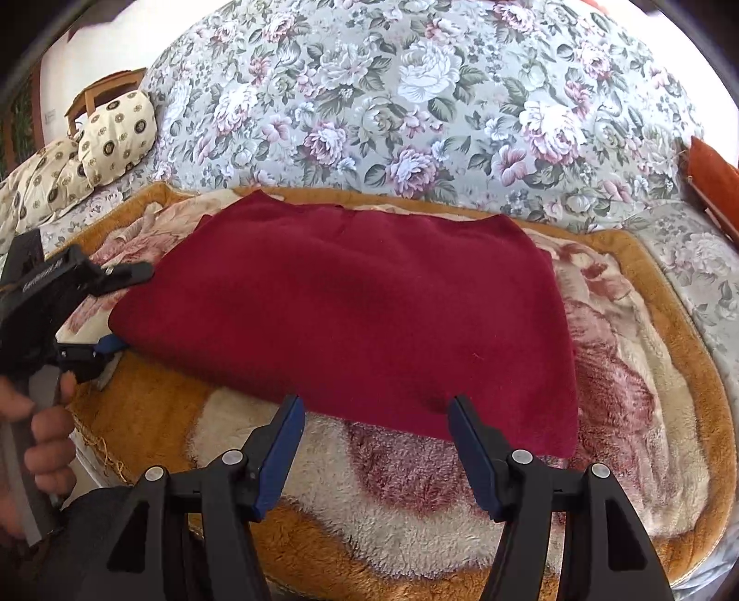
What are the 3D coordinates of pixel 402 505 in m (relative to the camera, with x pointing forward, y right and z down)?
(0.125, 0.016, 0.091)

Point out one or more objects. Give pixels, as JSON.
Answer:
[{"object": "red garment", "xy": [351, 315]}, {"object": "plush floral blanket", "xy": [614, 393]}]

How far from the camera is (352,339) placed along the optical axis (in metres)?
0.16

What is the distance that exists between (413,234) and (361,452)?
184mm

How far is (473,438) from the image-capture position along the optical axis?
0.08 metres

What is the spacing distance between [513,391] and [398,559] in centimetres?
10.8

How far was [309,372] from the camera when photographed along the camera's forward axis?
0.16 meters

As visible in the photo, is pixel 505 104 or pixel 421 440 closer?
pixel 421 440

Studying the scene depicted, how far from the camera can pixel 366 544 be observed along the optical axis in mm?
112

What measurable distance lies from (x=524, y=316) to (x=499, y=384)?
0.06 m

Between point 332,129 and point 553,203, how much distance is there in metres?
0.38

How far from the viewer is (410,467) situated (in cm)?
13.9

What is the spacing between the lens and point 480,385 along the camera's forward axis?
5.68 inches

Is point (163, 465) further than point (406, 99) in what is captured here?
No

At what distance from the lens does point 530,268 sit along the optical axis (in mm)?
204

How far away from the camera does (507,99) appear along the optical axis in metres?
0.31

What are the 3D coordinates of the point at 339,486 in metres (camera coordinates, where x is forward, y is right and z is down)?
(0.134, -0.017, 0.084)

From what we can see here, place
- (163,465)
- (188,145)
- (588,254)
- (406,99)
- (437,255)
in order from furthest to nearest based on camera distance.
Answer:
(188,145)
(406,99)
(588,254)
(437,255)
(163,465)
